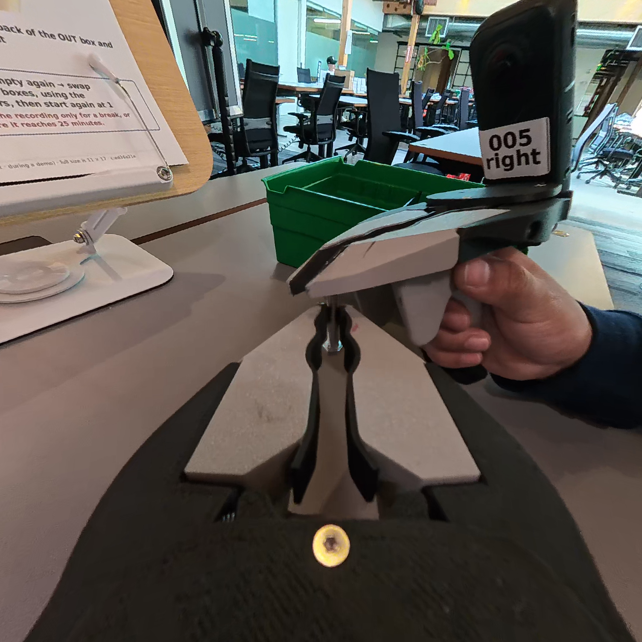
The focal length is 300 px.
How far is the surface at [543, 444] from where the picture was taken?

8.6 in

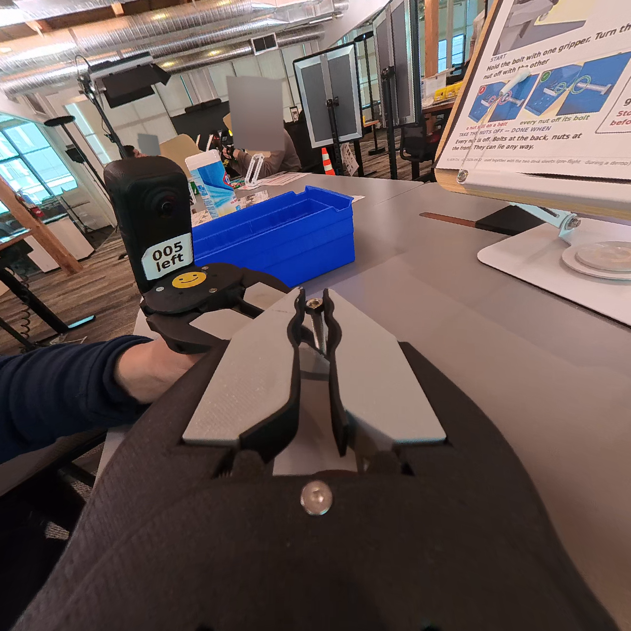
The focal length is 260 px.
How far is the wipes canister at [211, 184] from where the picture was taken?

26.1 in

